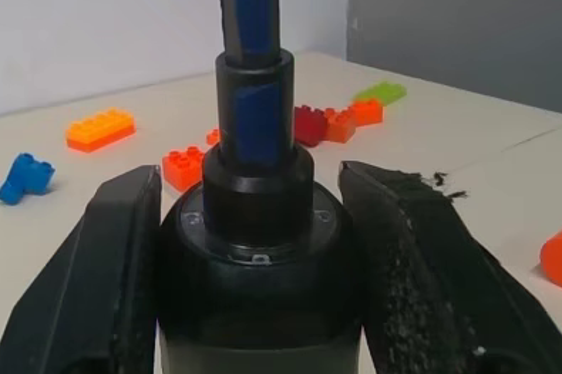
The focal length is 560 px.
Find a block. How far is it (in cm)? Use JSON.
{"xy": [105, 128], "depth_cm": 53.7}
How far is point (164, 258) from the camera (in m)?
0.085
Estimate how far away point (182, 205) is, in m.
0.090
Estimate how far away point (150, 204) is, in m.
0.084
